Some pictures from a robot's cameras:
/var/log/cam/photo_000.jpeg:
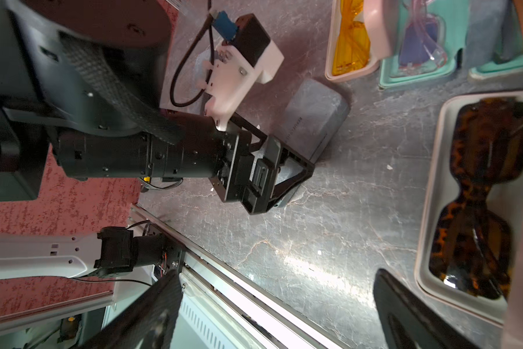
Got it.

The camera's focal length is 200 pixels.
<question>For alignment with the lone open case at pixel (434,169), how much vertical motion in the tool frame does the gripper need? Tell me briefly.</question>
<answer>0.007 m up in the tool frame.</answer>
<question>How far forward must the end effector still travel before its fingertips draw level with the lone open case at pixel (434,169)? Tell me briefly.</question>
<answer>About 0.104 m.</answer>
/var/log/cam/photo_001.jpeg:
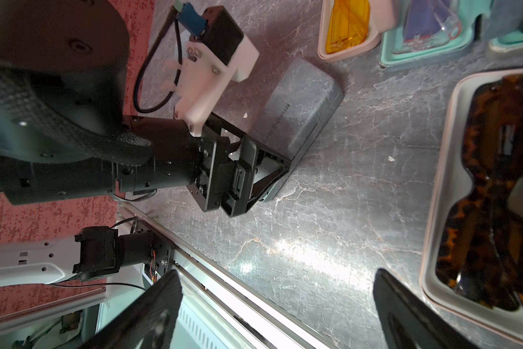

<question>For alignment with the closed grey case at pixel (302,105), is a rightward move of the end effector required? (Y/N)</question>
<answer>Y</answer>
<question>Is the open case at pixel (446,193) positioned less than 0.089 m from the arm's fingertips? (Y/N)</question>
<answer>N</answer>
